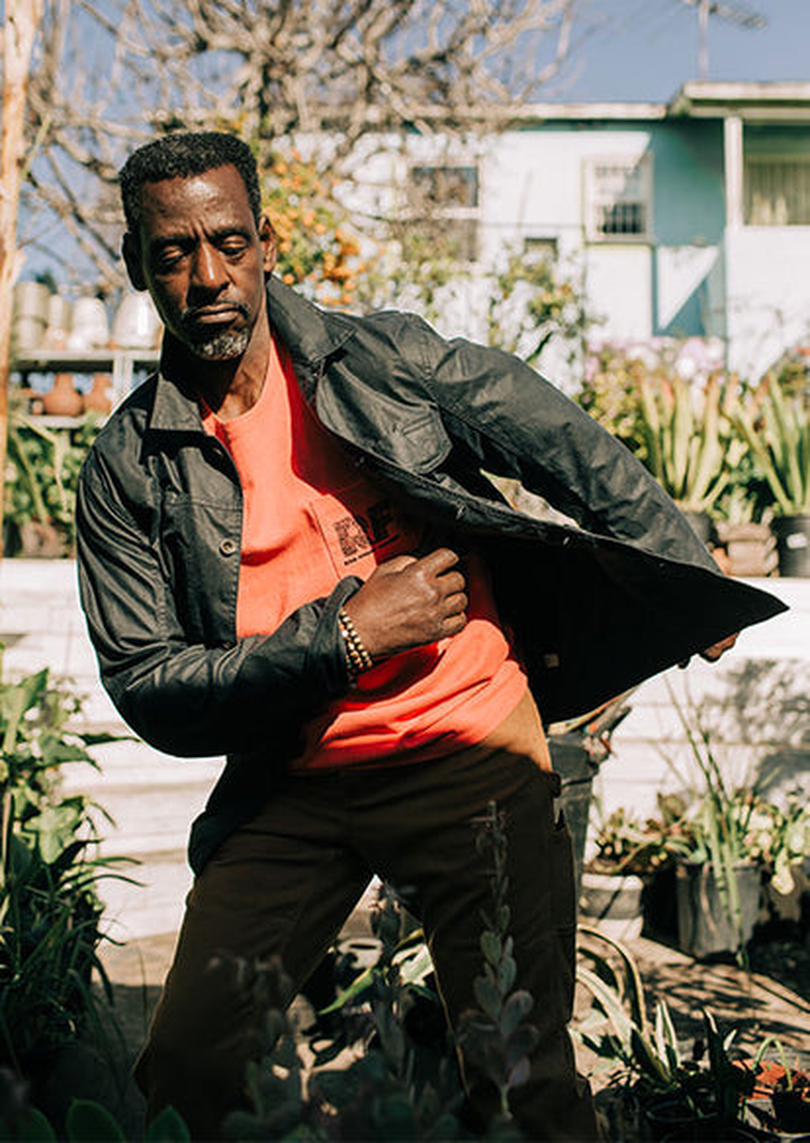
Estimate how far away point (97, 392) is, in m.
7.43
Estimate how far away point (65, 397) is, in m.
7.37
